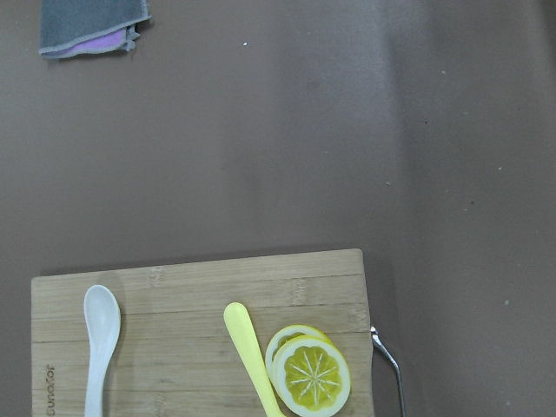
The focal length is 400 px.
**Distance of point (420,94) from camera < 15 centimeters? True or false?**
false

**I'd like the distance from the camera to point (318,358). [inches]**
12.1 inches

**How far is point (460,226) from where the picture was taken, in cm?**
32.2 centimeters

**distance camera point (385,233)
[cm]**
33.6 centimeters

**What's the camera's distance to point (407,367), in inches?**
12.6 inches

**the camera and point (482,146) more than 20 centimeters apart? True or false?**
true

